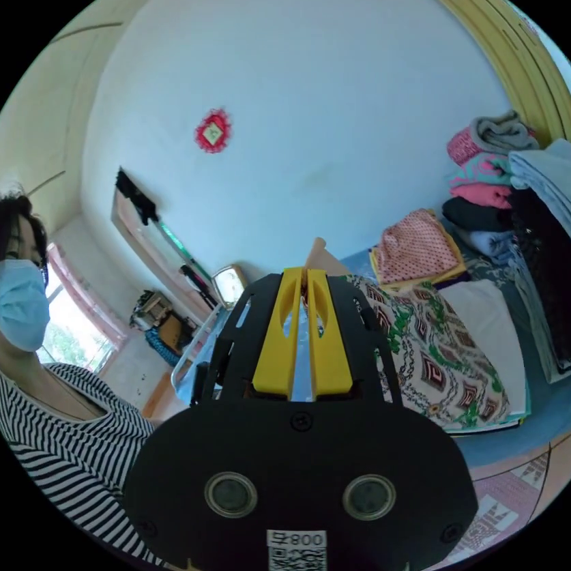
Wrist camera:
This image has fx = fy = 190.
<question>What is the distance between the camera and the surface at (175, 336)?</question>
<answer>The surface at (175, 336) sits about 3.44 m away.</answer>
<question>i need the depth for the surface at (149, 185)</question>
<answer>Approximately 1.70 m.</answer>
<question>Camera-wise, the surface at (443, 158) or the surface at (209, 132), which is closer?</question>
<answer>Going with the surface at (443, 158).</answer>
<question>If I'm looking through this camera, how far away is the surface at (348, 115)?</question>
<answer>Somewhere near 0.81 m.</answer>
<question>I'm trying to tell which is farther from the camera, the surface at (140, 324) or the surface at (205, 254).</question>
<answer>I'd go with the surface at (140, 324).</answer>
